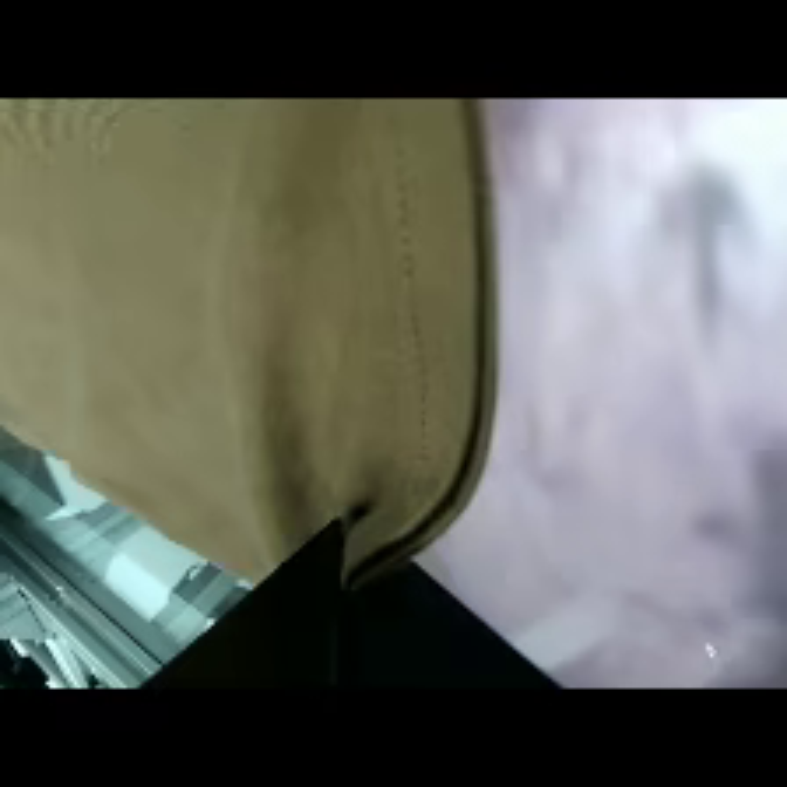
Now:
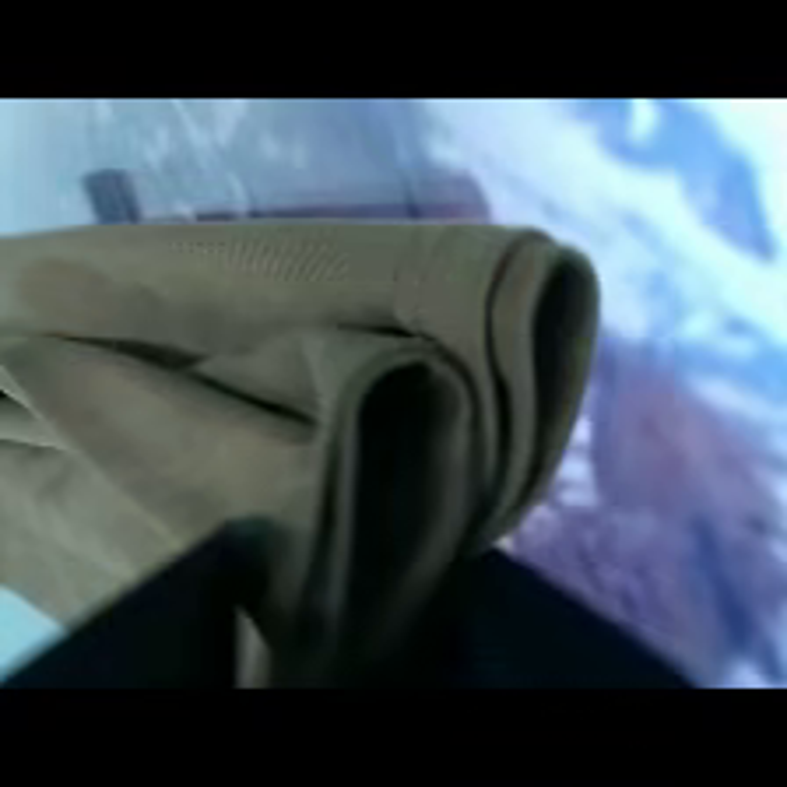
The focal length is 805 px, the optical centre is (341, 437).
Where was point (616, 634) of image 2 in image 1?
on the gripper
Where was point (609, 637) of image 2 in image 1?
on the gripper
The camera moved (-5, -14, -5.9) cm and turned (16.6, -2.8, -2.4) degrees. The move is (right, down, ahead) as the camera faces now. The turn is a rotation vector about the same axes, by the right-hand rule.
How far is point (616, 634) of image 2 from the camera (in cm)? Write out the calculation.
Same point in image 1: it moves with the camera, so can't triangulate
Estimated depth ≈ 13.6 cm
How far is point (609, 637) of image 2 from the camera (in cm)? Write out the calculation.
Same point in image 1: it moves with the camera, so can't triangulate
Estimated depth ≈ 13.4 cm
